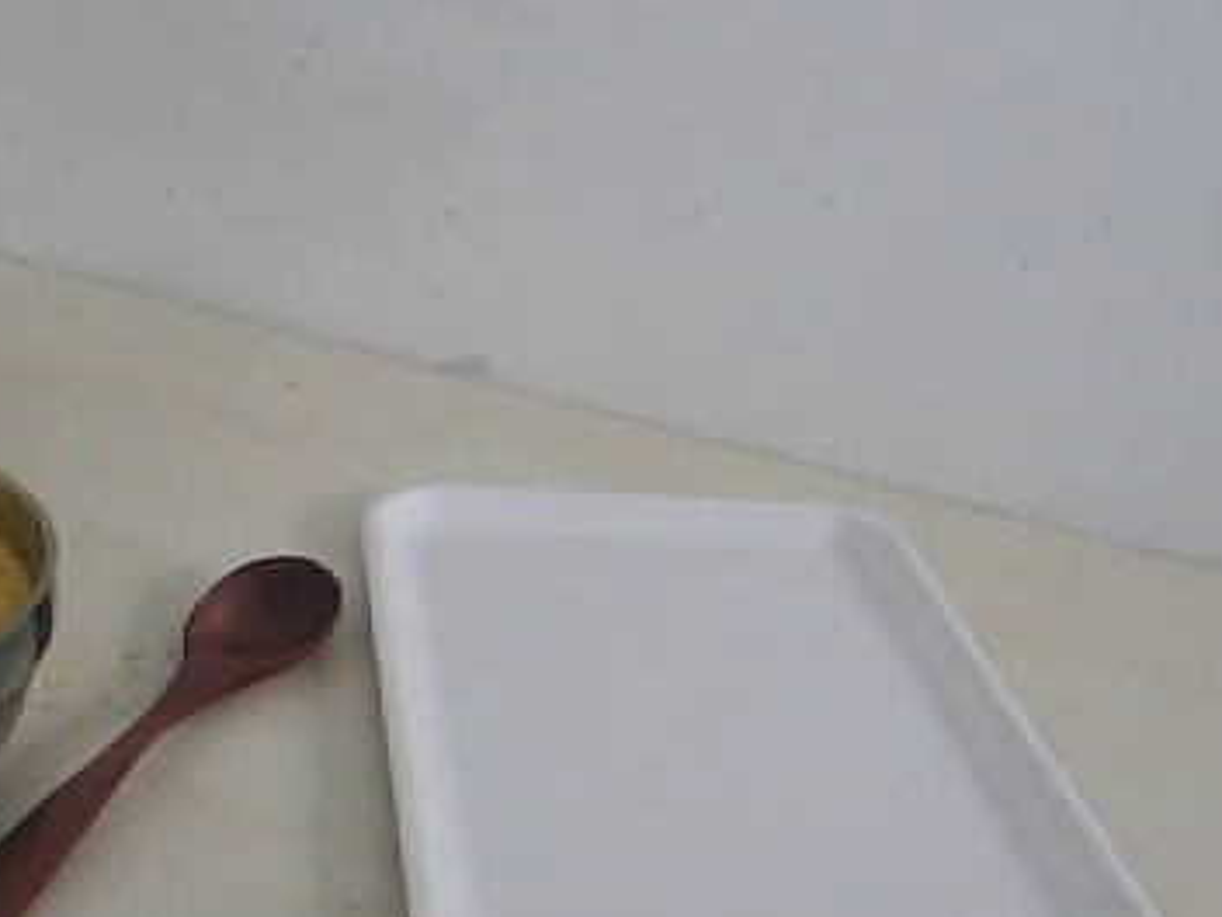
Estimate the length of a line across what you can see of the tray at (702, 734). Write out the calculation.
Actual span ≈ 19.9 cm
Edge pixels: (390, 758), (1032, 735)
Span in the image = √((1032 - 390)² + (758 - 735)²) = 642 px
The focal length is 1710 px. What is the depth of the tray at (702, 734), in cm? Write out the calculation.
Distance = focal length · actual span / span in the image = 1710 · 19.9 / 642 = 53.0 cm
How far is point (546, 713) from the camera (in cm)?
50.5
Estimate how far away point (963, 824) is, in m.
0.499
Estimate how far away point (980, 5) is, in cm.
60.2
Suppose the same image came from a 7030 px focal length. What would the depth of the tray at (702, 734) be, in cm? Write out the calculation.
Distance = focal length · actual span / span in the image = 7030 · 19.9 / 642 = 217.9 cm
